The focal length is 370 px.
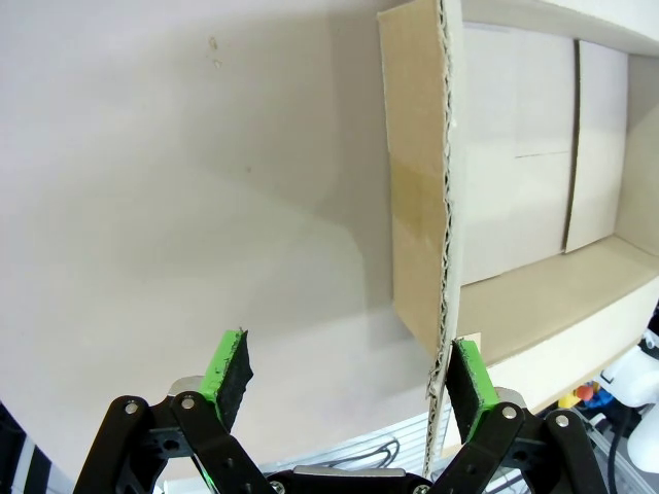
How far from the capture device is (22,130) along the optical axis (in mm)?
191

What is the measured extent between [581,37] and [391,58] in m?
0.212

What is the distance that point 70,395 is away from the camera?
288 mm

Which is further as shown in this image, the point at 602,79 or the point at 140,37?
the point at 602,79

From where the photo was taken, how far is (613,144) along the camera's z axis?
13.29 inches

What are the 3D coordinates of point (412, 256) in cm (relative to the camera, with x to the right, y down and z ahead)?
(6.1, 0.3, 27.3)

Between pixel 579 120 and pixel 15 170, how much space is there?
19.86 inches

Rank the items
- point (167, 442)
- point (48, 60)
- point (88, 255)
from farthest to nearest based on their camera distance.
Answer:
point (88, 255) > point (48, 60) > point (167, 442)

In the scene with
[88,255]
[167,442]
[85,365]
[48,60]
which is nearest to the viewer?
[167,442]

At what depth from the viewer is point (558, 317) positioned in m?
0.288

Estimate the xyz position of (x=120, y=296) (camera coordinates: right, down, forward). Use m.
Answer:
(-0.167, 0.036, 0.266)

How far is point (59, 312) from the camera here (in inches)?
9.98

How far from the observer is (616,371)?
0.557m

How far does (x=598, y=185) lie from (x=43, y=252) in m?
0.557

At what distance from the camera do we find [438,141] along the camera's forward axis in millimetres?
196

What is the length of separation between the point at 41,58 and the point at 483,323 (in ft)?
1.320

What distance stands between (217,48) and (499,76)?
0.224 m

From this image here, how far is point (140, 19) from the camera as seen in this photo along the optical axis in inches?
7.48

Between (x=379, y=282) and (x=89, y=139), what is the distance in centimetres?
26.1

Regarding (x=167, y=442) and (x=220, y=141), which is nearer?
(x=167, y=442)

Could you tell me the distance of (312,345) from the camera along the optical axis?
335mm

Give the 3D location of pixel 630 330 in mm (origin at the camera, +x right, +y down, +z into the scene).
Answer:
(363, 95, 341)

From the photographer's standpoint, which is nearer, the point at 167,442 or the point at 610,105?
the point at 167,442
